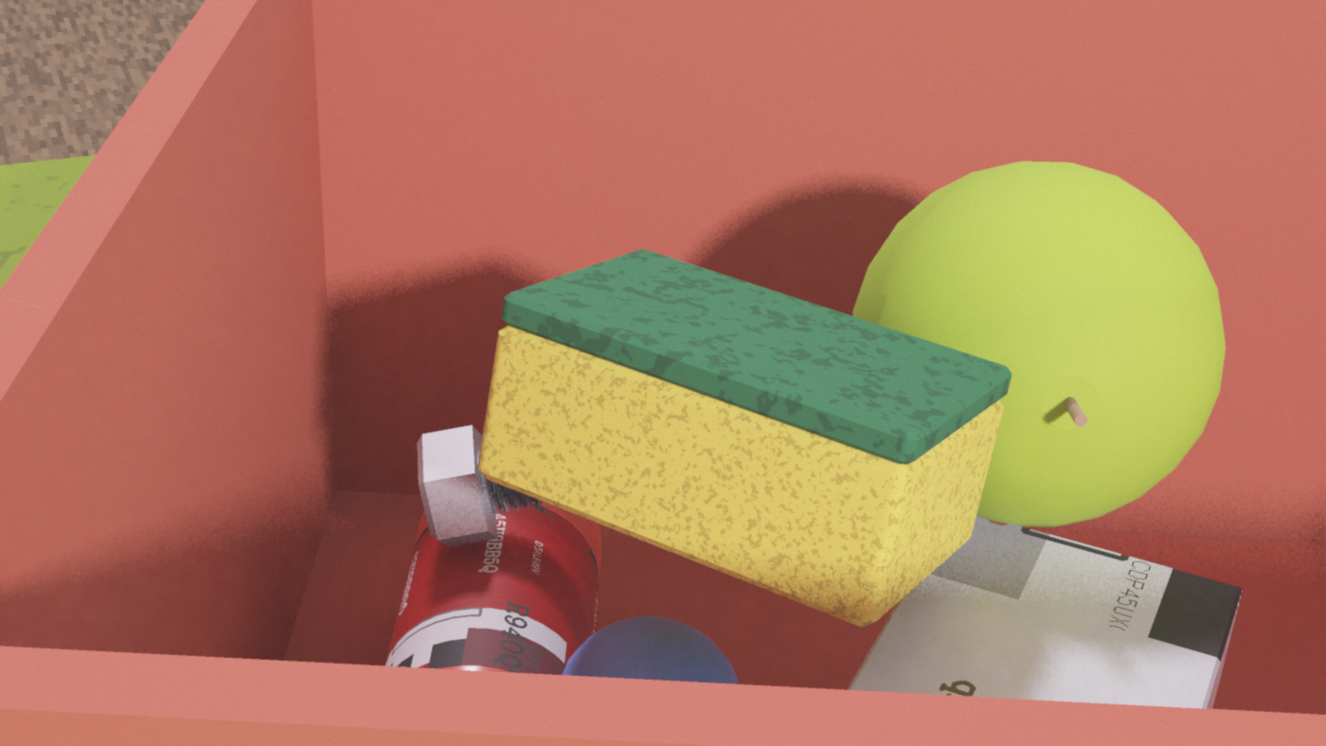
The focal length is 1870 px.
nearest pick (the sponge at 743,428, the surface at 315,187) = sponge at 743,428
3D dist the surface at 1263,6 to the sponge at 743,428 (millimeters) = 208
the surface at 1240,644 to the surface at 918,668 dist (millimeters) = 176
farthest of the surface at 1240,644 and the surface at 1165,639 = surface at 1240,644
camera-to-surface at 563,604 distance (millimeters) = 432
